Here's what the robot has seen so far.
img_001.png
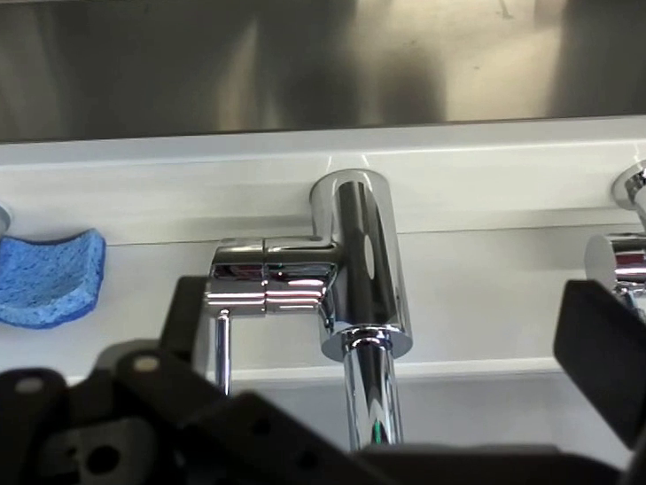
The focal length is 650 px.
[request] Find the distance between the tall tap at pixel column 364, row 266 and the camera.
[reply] 380 mm
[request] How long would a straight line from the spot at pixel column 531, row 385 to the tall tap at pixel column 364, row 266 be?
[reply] 145 mm
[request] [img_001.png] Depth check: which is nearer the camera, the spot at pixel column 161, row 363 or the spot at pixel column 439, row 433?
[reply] the spot at pixel column 161, row 363
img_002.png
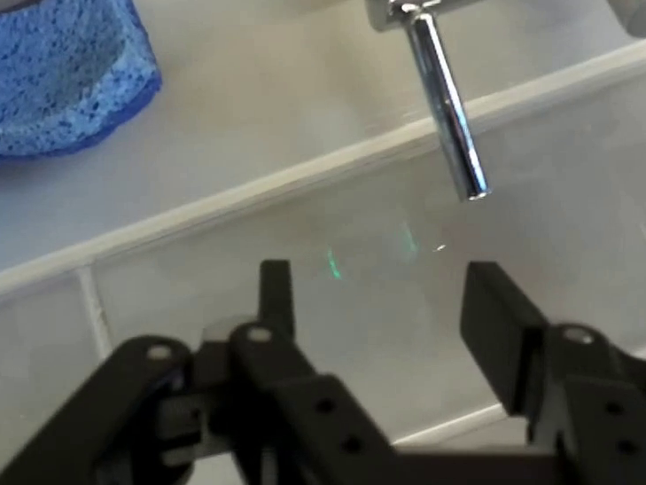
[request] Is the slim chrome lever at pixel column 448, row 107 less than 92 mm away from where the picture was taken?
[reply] no
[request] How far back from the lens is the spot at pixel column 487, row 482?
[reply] 92 mm
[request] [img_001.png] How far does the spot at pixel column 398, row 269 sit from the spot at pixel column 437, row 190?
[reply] 77 mm
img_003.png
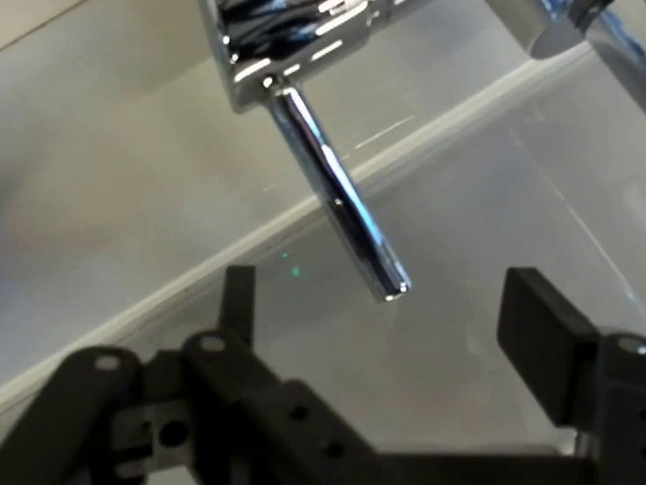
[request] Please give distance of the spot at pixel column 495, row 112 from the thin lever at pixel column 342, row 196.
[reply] 81 mm
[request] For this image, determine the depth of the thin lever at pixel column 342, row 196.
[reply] 163 mm
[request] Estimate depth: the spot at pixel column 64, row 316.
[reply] 195 mm
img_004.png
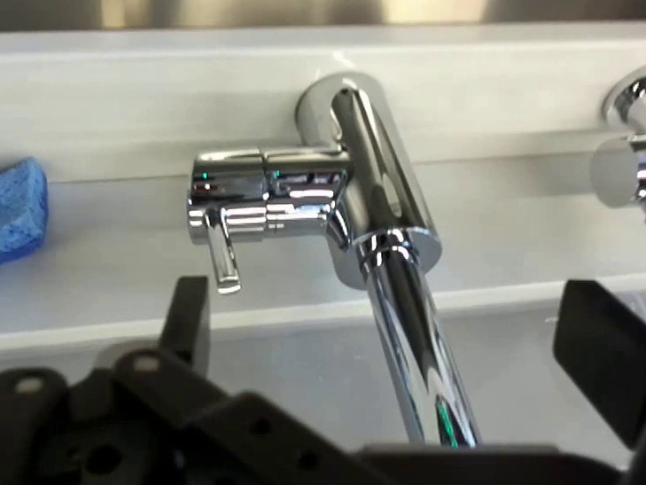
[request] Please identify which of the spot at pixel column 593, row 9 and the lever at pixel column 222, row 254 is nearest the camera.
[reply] the lever at pixel column 222, row 254
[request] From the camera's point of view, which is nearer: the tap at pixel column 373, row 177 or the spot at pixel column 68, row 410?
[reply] the spot at pixel column 68, row 410
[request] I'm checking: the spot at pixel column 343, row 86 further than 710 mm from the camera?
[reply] no
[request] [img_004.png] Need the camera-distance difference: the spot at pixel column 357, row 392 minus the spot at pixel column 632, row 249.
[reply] -79 mm
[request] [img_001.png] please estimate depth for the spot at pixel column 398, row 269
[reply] 388 mm
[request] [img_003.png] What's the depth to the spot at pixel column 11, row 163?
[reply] 201 mm
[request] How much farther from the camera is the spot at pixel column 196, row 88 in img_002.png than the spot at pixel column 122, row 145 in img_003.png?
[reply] 43 mm
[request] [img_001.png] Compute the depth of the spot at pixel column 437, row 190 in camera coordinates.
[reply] 439 mm
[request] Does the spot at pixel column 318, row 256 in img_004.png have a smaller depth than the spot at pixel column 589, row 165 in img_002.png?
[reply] no
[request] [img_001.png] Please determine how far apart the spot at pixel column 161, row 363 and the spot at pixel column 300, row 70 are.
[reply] 354 mm
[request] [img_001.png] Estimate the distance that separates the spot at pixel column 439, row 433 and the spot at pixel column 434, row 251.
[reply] 127 mm
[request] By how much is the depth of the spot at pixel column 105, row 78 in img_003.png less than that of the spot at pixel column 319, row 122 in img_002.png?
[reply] 41 mm
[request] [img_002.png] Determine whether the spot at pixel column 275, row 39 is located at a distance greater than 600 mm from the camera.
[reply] no
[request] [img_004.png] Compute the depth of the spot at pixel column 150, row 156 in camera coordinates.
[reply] 374 mm
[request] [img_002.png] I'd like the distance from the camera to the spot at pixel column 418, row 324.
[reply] 240 mm
